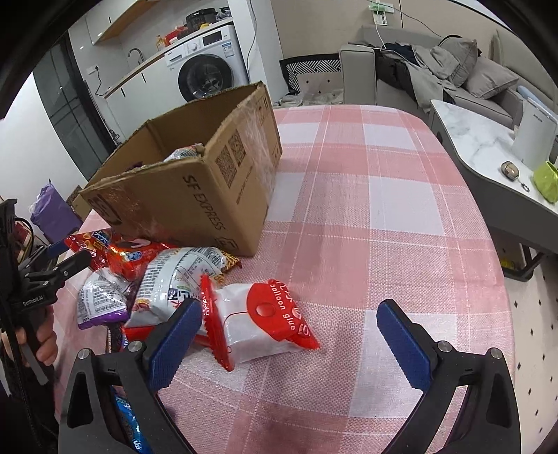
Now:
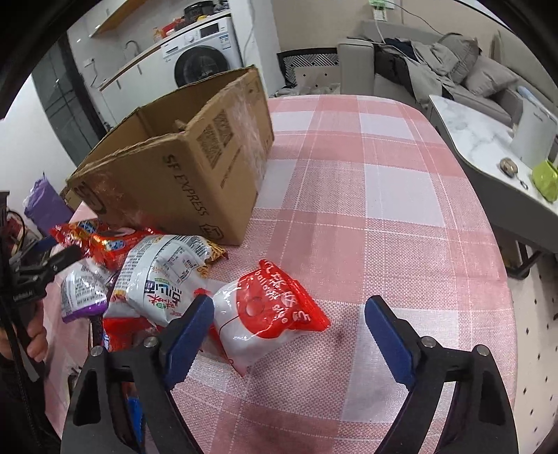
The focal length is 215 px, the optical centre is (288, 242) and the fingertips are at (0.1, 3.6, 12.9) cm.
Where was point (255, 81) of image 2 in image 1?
[264, 98]
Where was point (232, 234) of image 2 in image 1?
[246, 245]
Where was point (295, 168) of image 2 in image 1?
[303, 181]
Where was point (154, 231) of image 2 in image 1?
[170, 245]
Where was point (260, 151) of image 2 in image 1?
[270, 166]
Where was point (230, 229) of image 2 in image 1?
[244, 241]
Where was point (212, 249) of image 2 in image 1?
[227, 259]
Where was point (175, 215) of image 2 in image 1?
[191, 229]
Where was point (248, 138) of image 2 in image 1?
[259, 155]
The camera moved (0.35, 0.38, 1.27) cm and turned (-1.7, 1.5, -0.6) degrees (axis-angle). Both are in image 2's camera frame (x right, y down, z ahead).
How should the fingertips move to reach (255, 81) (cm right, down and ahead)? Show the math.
Match in image 1: (264, 98)
Lens distortion: too large to triangulate
Estimated depth: about 15.8 cm
Right of the camera: about -3.1 cm
Down from the camera: about -15.0 cm
Offset = (right, down, depth) - fingertips = (-3.1, -15.0, 15.8) - (0.1, 3.6, 12.9) = (-3.2, -18.6, 2.9) cm
Would the fingertips close on that exact spot? no
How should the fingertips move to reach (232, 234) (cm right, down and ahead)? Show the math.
Match in image 1: (246, 245)
Lens distortion: small
With the camera's turn undone = (246, 245) rotated by (1.7, -1.5, 0.6) degrees = (240, 238)
Shift in x = 240 - 232 = 8 px, too small to triangulate
Estimated depth: about 14.8 cm
Right of the camera: about -4.0 cm
Down from the camera: about -0.6 cm
Offset = (right, down, depth) - fingertips = (-4.0, -0.6, 14.8) - (0.1, 3.6, 12.9) = (-4.1, -4.2, 1.9) cm
Would the fingertips close on that exact spot? no
